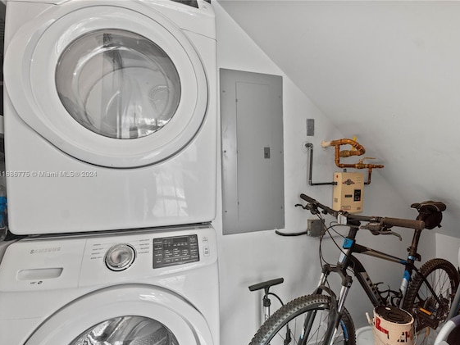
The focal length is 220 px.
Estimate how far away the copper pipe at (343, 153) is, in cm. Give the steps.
Endpoints: (321, 144), (365, 151)
True size ≈ 28.8 cm
Size in pixels = √((365 - 321)² + (151 - 144)²) = 45 px
Depth = focal length × true size / size in pixels = 220 × 28.8 / 45 = 140.8 cm
